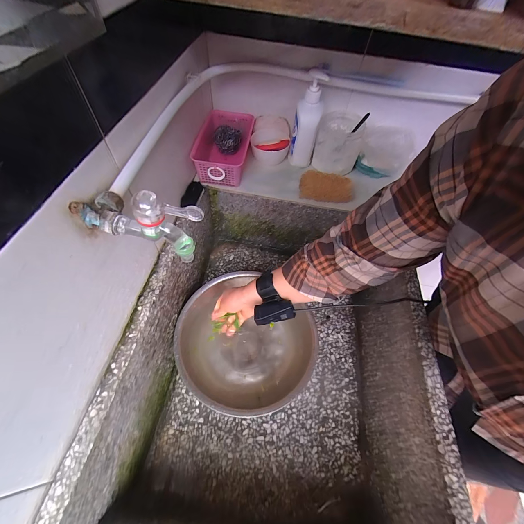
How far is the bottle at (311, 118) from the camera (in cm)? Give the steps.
Edges: (317, 69), (297, 166)
True span ≈ 22.3 cm
Span in the image = √((317 − 297)² + (166 − 69)²) = 99 px
Focal length ≈ 250 px
Distance = focal length × true span ÷ span in the image = 250 × 22.3 ÷ 99 = 56.3 cm
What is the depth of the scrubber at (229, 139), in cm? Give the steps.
Edges: (227, 125), (227, 154)
True span ≈ 7.0 cm
Span in the image = 154 − 125 = 29 px
Distance = focal length × true span ÷ span in the image = 250 × 7.0 ÷ 29 = 60.3 cm
